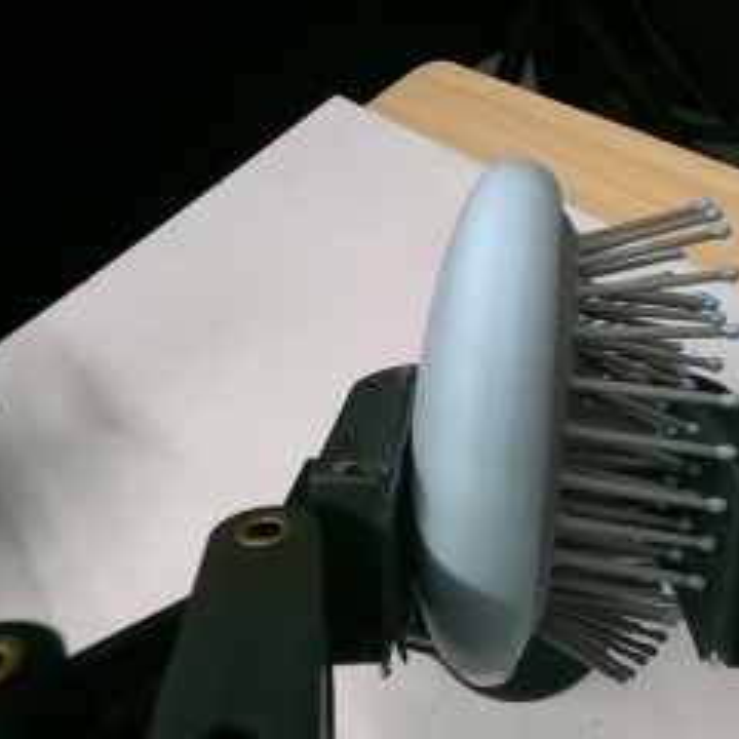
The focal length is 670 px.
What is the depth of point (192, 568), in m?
0.332
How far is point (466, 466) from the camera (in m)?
0.073
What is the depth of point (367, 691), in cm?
27.6
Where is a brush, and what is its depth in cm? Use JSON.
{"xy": [537, 389], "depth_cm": 7.4}
